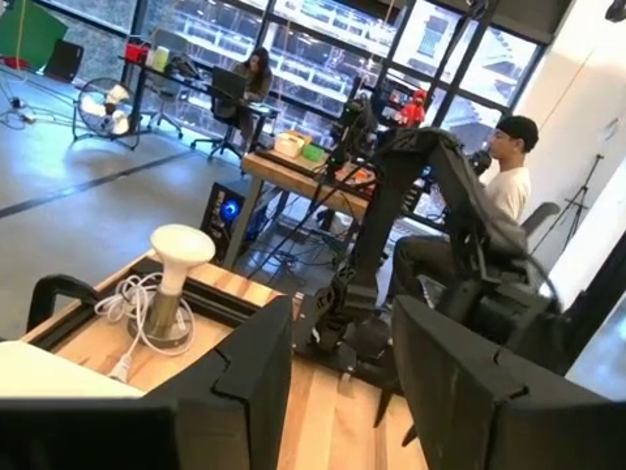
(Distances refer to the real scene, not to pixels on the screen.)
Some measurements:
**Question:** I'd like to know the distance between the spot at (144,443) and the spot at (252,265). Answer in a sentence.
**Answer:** A straight line from the spot at (144,443) to the spot at (252,265) would be 2646 mm long.

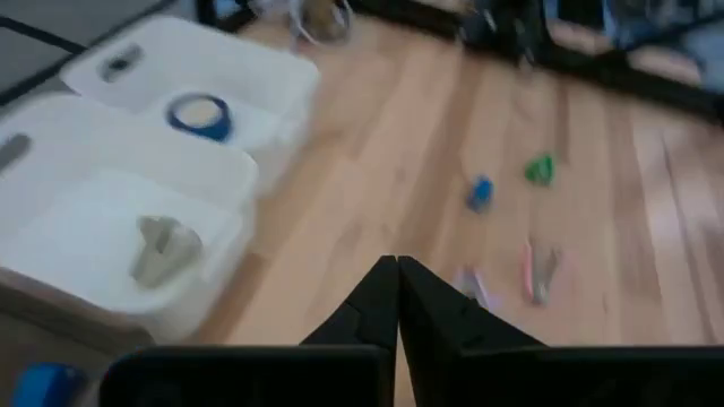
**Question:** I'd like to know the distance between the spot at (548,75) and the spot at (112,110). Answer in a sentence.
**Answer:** A straight line from the spot at (548,75) to the spot at (112,110) would be 581 mm long.

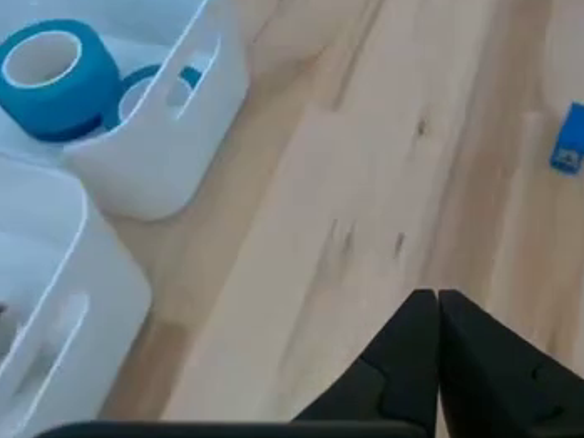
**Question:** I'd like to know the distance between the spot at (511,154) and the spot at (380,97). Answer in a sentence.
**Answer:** A straight line from the spot at (511,154) to the spot at (380,97) would be 87 mm long.

